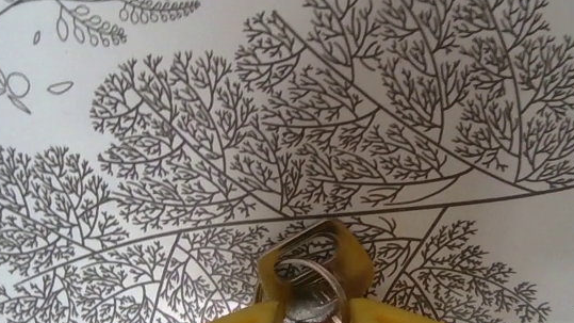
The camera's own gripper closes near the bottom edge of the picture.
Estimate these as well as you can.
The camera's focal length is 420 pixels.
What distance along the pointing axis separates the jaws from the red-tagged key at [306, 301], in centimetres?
0.6 centimetres
